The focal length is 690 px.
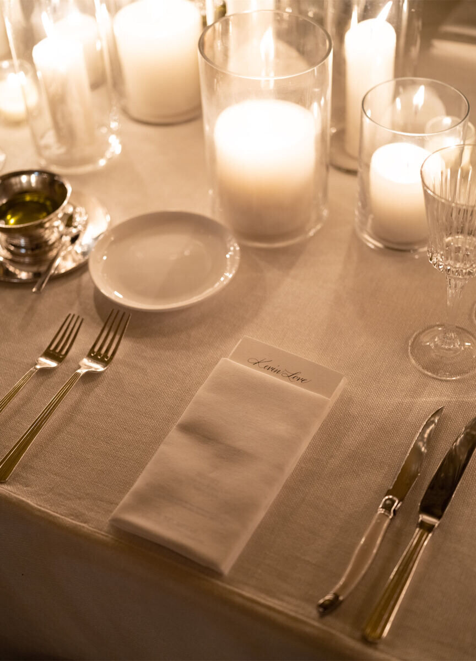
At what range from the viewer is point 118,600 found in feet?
2.13

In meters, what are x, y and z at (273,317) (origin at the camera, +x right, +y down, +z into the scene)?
(0.04, -0.02, 0.84)

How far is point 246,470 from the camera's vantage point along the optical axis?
0.65 meters

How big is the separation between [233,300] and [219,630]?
399 mm

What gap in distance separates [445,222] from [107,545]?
45cm

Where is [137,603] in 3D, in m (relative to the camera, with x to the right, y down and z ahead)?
(-0.09, 0.25, 0.64)

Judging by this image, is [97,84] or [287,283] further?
[97,84]

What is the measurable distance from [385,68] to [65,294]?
1.82 feet

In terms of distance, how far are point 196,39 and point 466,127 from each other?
0.50m

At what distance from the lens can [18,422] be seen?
28.8 inches

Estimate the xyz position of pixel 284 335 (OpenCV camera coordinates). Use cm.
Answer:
(5, 1, 81)

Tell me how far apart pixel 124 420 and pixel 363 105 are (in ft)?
1.59

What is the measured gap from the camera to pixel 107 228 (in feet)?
3.18

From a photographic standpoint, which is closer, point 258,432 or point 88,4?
point 258,432

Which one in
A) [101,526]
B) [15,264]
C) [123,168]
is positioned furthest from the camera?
[123,168]

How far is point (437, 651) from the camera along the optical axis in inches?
21.2

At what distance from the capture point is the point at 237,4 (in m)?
1.00

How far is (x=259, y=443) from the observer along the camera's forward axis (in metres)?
0.67

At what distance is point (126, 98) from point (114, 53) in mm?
75

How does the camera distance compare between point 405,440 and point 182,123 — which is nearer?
point 405,440

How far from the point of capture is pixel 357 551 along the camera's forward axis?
59cm

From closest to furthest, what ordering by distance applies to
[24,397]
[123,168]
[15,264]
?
[24,397] < [15,264] < [123,168]

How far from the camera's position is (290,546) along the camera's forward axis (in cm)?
61
